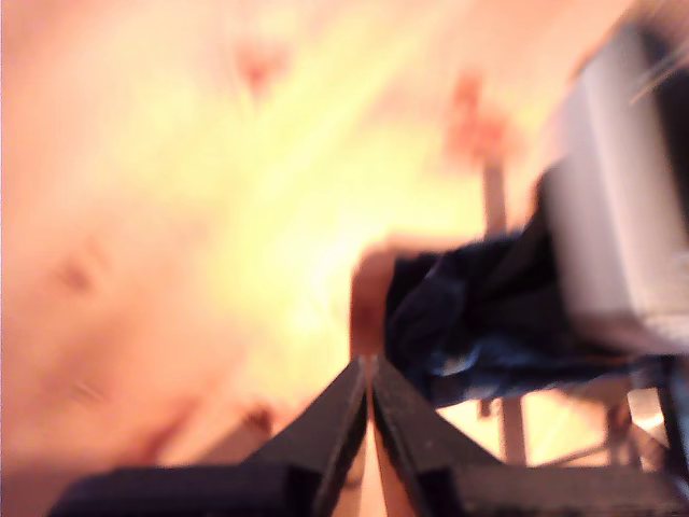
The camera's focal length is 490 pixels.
Operator: is point (570, 176) nearer to camera compared to point (327, 117)
Robot: yes
Operator: For this image, determine the depth of point (303, 140). Give it in cm. Just the number.
Robot: 27.0
Operator: Estimate how far from the lens point (668, 155) is. Give it in cm. Just the number.
Robot: 10.9
Operator: need distance point (570, 176) to point (100, 214)
Give it in cm. Just the number.
Robot: 22.3
Operator: At what distance from the camera does point (508, 21) appear, in cm? Just the number.
Robot: 30.2
Operator: Find the distance between point (215, 140) and the camera. Give it in cm. Just the number.
Robot: 26.4
Operator: From point (215, 140), how far is point (303, 140), in cm? Just the number.
Robot: 4.7
